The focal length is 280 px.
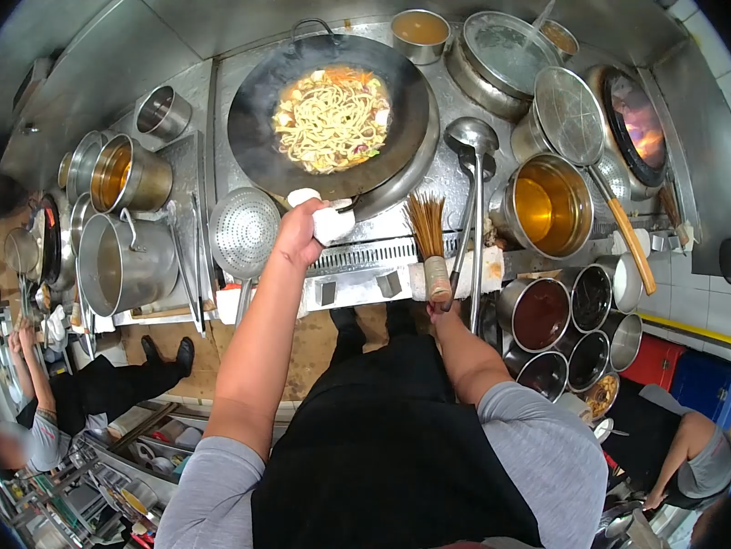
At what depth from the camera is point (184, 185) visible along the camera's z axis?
688 mm

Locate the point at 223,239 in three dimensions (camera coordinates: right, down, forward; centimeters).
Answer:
(-40.2, -9.8, 72.5)

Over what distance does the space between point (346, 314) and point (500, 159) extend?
1090 millimetres

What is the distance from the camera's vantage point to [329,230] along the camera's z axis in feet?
1.55

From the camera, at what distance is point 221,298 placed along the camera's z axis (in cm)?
67.7

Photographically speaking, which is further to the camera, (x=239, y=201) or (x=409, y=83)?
(x=239, y=201)

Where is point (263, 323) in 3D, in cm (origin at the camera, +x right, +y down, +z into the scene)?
(-14.6, 7.1, 38.2)

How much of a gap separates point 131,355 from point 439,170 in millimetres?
2232

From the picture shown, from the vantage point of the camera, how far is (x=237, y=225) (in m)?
0.73

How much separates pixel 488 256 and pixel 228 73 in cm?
100.9

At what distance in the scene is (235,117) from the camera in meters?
0.52

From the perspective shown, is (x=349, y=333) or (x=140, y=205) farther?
(x=349, y=333)

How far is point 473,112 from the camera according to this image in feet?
2.30

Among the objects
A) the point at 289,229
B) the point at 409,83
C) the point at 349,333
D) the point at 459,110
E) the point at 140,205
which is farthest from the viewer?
the point at 349,333

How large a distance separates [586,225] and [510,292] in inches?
10.37

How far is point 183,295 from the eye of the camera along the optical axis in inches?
26.57

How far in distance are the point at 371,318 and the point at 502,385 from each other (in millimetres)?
1154

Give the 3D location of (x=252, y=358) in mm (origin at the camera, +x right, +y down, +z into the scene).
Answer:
(-155, 116, 353)

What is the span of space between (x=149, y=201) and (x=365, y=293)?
2.195 ft

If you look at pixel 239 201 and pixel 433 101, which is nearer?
pixel 433 101

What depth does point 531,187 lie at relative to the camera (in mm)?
611

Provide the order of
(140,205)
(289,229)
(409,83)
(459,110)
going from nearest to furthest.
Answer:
(289,229)
(409,83)
(140,205)
(459,110)

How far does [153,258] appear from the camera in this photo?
64.9cm
